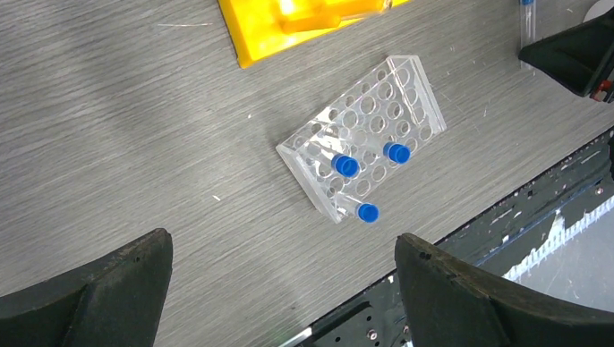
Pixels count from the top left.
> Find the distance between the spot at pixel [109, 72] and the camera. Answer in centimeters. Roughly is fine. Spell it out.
twenty-five centimetres
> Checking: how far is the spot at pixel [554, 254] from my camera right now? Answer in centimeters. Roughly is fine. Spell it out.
fifty-five centimetres
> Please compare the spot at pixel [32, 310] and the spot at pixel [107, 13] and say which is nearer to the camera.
the spot at pixel [32, 310]
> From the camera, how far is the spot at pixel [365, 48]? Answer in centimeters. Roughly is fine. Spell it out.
thirty-four centimetres
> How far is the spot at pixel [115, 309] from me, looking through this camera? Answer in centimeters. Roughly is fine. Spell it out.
ten centimetres
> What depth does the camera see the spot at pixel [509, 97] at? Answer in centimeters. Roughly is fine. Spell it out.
forty-three centimetres
